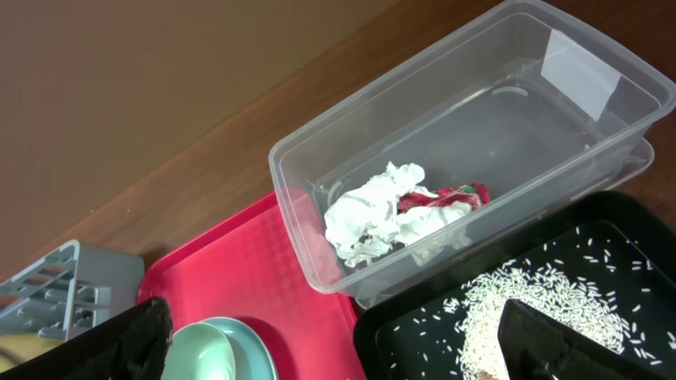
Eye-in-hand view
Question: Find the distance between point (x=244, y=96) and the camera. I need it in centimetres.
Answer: 60.7 cm

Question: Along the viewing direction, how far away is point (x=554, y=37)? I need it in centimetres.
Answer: 33.1 cm

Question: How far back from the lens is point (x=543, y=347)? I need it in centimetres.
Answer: 7.6 cm

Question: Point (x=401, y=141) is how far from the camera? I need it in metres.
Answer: 0.439 m

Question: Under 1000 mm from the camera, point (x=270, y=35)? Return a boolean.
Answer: True

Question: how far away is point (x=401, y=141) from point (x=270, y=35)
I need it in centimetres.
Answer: 28.4 cm

